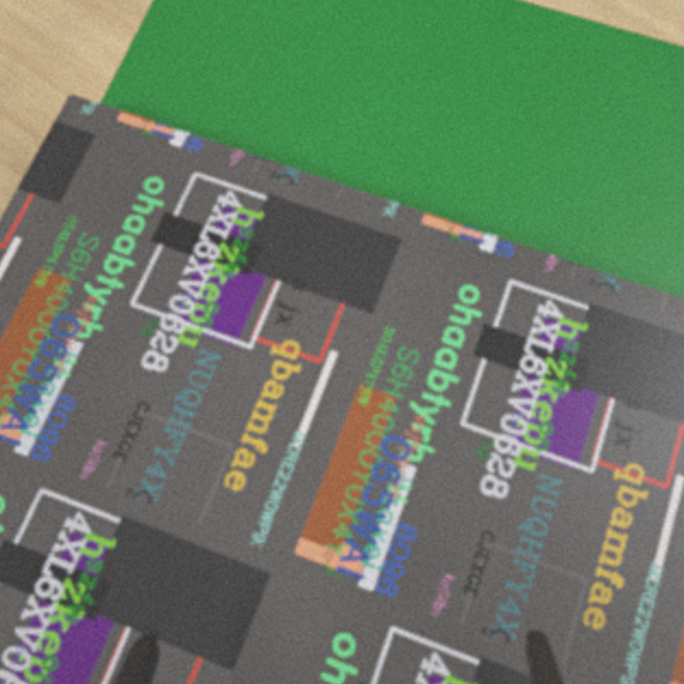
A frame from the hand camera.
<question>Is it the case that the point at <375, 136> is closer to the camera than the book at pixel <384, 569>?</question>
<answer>No.</answer>
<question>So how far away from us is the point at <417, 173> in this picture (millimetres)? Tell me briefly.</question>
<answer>The z-distance from the camera to the point at <417, 173> is 200 millimetres.</answer>
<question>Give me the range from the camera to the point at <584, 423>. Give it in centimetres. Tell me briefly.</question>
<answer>In this image, the depth of the point at <584, 423> is roughly 17.0 centimetres.</answer>
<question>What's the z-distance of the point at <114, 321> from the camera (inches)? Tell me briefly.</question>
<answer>Measured from the camera, the point at <114, 321> is 7.2 inches away.</answer>
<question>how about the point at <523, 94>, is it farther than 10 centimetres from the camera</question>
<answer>Yes.</answer>
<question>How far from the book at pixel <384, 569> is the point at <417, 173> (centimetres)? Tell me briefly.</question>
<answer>From the point at <417, 173> to the book at pixel <384, 569> it is 10.2 centimetres.</answer>
